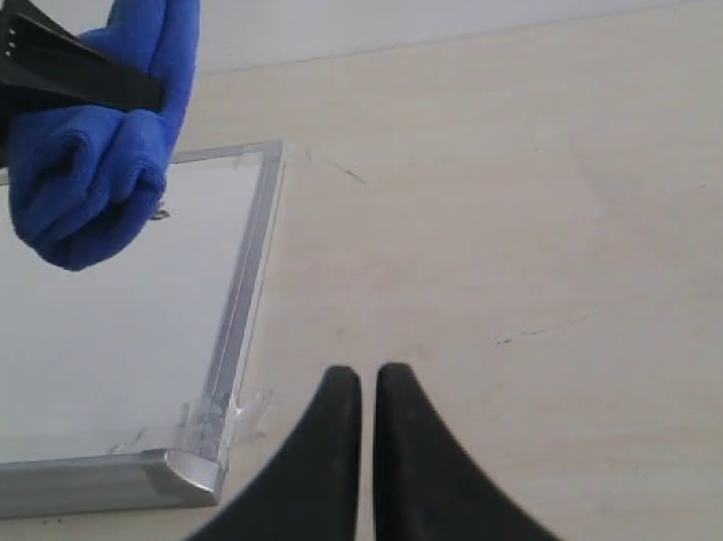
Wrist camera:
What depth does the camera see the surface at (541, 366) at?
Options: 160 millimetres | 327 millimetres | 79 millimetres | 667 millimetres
327 millimetres
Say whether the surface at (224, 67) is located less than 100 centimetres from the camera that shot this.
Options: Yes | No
Yes
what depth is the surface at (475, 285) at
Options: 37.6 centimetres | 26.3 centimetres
37.6 centimetres
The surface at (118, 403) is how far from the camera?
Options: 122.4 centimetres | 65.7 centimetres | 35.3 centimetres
35.3 centimetres
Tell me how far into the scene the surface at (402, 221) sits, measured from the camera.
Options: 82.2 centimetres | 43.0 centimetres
43.0 centimetres
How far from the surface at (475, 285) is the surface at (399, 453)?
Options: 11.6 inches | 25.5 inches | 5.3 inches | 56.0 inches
11.6 inches
